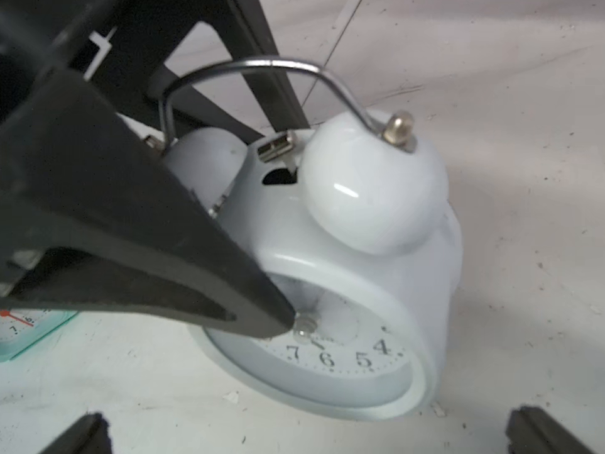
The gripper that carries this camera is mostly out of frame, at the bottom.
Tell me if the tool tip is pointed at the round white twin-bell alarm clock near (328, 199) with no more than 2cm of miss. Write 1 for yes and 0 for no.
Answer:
0
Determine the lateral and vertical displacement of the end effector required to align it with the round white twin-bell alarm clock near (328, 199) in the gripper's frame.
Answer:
right by 4mm / up by 45mm
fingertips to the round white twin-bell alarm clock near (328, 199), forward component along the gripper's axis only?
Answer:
approximately 20mm
